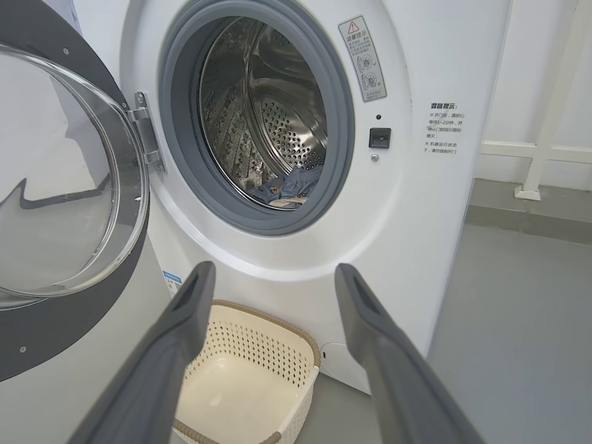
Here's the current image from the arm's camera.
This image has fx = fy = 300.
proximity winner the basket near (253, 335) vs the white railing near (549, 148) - the basket
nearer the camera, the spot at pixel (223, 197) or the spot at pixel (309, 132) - the spot at pixel (223, 197)
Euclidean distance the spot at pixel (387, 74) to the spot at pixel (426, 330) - 31 cm
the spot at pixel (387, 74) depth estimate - 31 cm
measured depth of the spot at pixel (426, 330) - 40 cm
